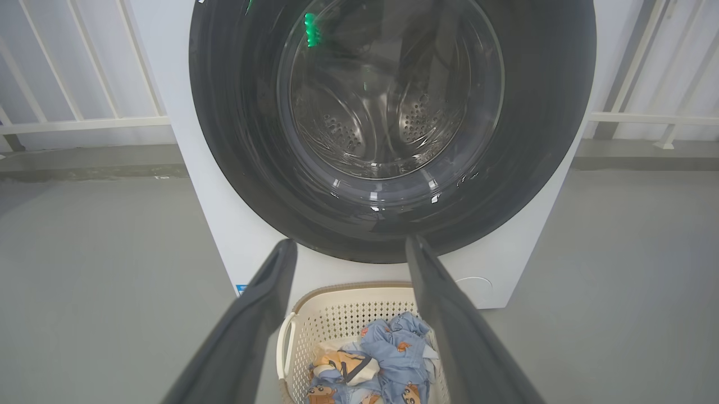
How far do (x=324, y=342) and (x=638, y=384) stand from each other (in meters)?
0.587

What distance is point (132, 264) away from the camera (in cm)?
75.8

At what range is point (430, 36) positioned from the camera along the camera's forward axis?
0.343 metres

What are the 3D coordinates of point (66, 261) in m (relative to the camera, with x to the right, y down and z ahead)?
(-0.831, 0.194, 0.762)

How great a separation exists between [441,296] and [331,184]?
0.361 metres

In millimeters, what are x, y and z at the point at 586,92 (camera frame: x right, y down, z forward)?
(259, -116, 310)

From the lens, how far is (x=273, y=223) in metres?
0.424

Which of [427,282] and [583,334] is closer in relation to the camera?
[427,282]

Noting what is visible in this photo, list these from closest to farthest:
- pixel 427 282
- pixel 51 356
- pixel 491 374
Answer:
pixel 491 374 → pixel 427 282 → pixel 51 356

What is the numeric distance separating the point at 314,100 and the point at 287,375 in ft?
1.306

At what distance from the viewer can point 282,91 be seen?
1.159 feet

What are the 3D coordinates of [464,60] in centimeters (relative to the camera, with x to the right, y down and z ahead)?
(13.5, -17.0, 35.4)

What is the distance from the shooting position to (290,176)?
0.402 meters

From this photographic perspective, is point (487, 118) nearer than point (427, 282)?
No

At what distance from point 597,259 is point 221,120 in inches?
37.37

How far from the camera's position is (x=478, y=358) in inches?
2.55

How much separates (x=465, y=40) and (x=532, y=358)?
0.581 meters

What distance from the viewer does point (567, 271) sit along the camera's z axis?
2.329 feet

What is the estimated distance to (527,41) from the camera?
302 mm

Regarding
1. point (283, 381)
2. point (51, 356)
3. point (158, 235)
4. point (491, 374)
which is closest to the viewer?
point (491, 374)

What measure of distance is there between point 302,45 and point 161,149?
1185 millimetres

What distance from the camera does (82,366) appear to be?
523 millimetres

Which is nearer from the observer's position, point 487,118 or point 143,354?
point 487,118
